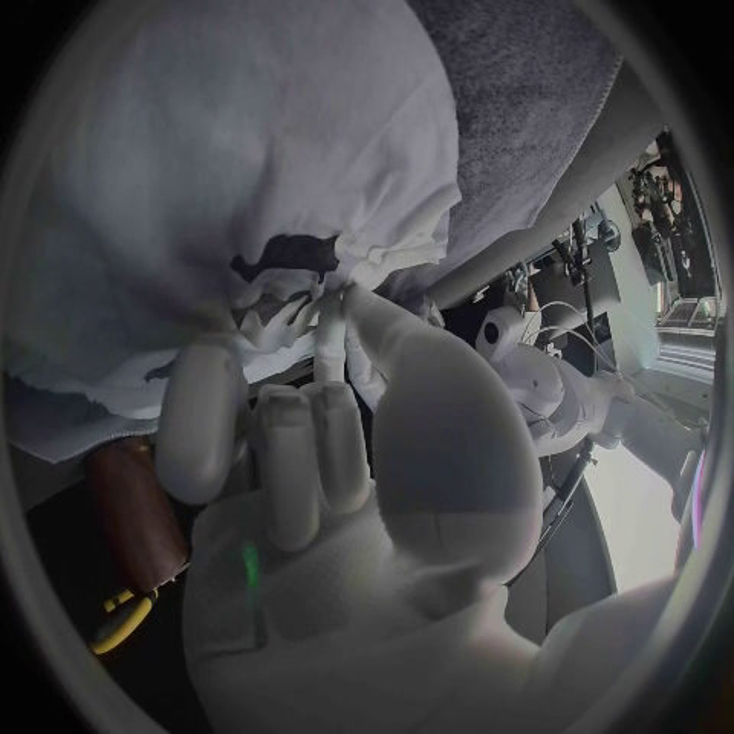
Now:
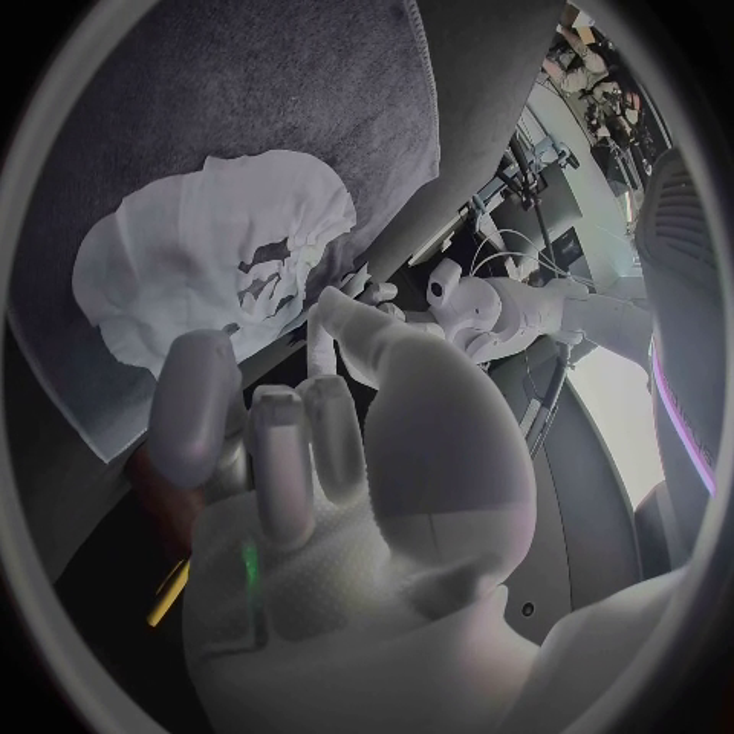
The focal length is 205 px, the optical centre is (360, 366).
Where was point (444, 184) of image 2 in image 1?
[522, 236]
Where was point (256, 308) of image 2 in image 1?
[264, 334]
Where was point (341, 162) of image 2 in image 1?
[472, 137]
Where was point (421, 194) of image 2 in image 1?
[499, 242]
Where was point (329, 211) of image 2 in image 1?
[421, 218]
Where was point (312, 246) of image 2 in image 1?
[374, 266]
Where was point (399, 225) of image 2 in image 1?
[463, 270]
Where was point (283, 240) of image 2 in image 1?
[331, 238]
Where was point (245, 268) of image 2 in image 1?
[246, 271]
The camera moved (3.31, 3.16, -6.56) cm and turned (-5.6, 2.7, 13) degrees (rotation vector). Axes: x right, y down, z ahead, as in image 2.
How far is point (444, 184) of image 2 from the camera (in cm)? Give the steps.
In image 1: (522, 236)
Lens distortion: too large to triangulate
Depth by eye ≈ 26.0 cm
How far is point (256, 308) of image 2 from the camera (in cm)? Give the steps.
In image 1: (264, 334)
Lens distortion: too large to triangulate
Depth by eye ≈ 17.5 cm
